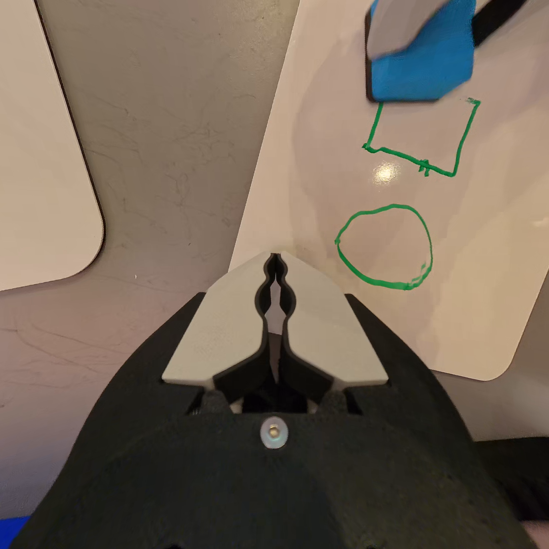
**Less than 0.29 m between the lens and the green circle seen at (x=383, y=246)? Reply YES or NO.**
YES

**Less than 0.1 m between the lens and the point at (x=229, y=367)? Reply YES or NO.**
YES

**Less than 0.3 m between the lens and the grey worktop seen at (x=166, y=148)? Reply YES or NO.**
YES

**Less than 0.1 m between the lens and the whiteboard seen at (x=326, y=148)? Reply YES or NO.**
NO

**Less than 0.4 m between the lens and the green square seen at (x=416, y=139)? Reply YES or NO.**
YES

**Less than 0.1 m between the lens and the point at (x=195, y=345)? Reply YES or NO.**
YES

